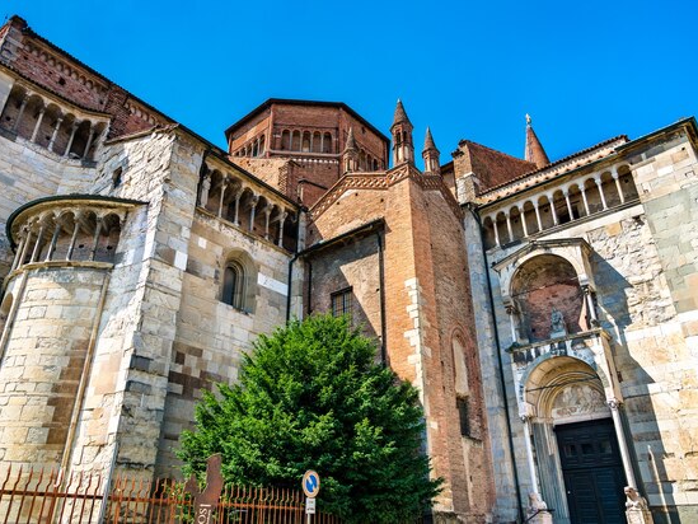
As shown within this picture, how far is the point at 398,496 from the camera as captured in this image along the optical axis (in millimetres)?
10470

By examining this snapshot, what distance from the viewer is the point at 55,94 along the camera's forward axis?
18006 mm

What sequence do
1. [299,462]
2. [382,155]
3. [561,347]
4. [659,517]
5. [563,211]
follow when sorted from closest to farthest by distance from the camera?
[299,462]
[659,517]
[561,347]
[563,211]
[382,155]

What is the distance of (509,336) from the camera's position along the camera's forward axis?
16748 millimetres

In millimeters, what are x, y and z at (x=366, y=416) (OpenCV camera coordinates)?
(374, 3263, 11051)

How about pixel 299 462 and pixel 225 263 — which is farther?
pixel 225 263

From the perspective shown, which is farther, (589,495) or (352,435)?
(589,495)

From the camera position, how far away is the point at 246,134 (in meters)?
31.7

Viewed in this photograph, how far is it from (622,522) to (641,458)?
70.2 inches

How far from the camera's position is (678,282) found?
13.9 m

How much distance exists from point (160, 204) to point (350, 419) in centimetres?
780

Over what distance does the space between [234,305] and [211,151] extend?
16.1 ft

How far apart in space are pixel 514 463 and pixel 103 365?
11.4m

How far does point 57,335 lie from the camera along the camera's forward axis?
1260cm

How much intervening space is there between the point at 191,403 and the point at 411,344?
590cm

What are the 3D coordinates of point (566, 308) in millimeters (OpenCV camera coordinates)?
(6735, 1437, 16262)

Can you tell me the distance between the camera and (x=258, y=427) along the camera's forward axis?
1013 cm

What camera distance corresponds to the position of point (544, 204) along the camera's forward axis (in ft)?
58.7

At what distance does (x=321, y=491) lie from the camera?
999cm

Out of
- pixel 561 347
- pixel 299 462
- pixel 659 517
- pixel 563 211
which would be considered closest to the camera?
pixel 299 462

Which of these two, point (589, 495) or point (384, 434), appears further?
point (589, 495)

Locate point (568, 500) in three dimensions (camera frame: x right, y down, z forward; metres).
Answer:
(6.06, 6.58, 14.48)

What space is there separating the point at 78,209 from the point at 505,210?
536 inches
